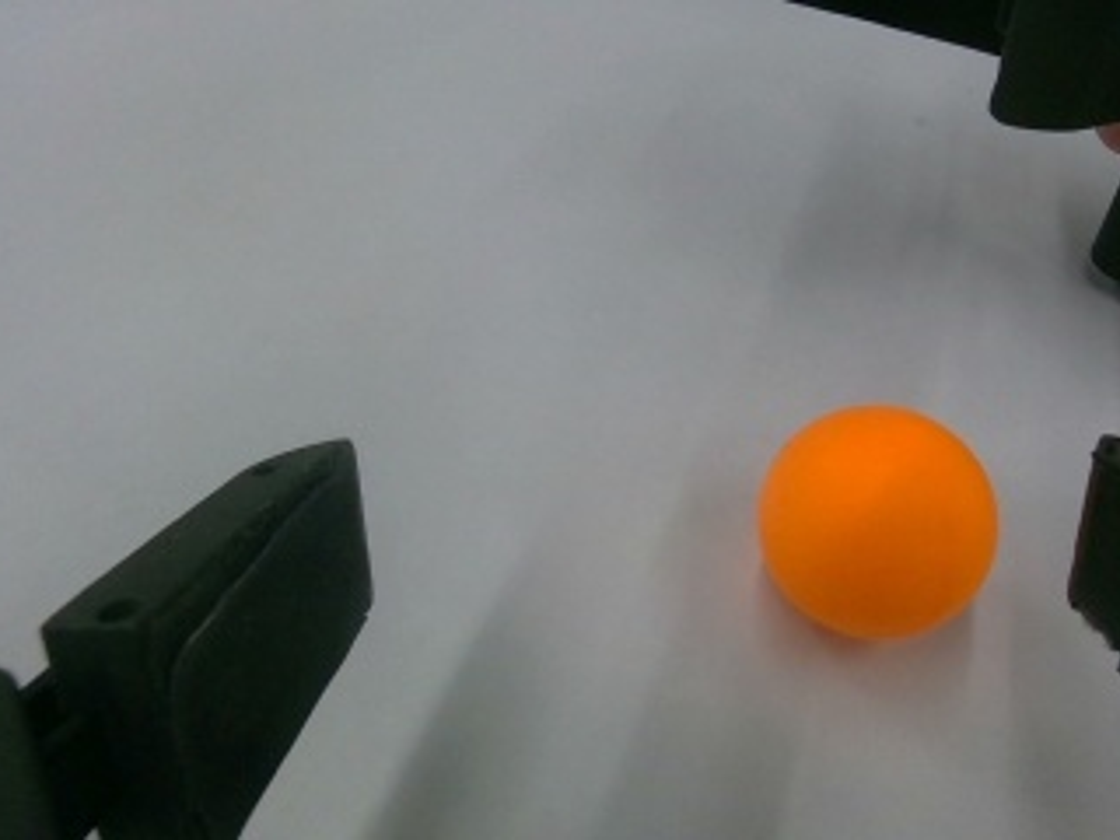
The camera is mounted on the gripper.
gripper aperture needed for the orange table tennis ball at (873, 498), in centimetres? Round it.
About 4 centimetres across.

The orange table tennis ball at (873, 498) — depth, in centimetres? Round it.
Estimated at 12 centimetres.

